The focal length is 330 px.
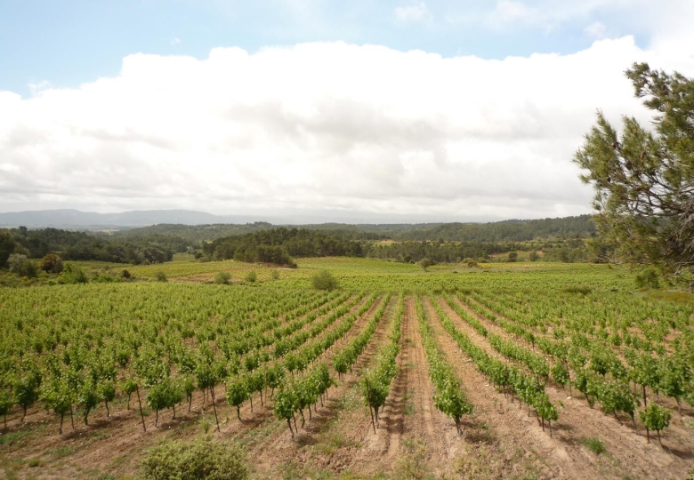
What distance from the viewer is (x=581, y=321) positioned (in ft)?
83.9

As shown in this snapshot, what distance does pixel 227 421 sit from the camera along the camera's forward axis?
1206 cm

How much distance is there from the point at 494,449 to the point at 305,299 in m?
34.1

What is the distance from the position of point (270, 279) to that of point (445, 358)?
56.9m

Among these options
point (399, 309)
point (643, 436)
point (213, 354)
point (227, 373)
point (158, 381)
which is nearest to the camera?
point (643, 436)

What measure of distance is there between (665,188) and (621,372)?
24.4ft

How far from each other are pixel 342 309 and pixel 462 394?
22.7 metres

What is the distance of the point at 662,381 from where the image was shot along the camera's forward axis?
11.0m

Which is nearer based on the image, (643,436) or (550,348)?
(643,436)

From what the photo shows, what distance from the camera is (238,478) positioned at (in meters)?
7.46

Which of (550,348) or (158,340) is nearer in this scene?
(550,348)

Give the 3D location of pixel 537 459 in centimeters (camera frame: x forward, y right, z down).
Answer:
(896, 526, 604)

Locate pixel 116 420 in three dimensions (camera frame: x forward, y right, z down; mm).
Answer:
(12406, -8802, 6869)

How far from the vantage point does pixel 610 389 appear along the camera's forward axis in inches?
420

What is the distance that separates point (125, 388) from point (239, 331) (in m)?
13.2

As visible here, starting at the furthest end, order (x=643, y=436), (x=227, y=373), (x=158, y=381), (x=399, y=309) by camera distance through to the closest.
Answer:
(x=399, y=309) → (x=227, y=373) → (x=158, y=381) → (x=643, y=436)

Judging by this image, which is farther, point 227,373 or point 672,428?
point 227,373

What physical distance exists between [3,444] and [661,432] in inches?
823

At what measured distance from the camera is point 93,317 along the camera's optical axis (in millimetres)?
29375

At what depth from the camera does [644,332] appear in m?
21.9

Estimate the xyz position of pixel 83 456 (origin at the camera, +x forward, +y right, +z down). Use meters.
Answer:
(10.04, -8.14, 6.68)

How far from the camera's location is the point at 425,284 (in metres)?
59.1

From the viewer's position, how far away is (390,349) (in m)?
17.6
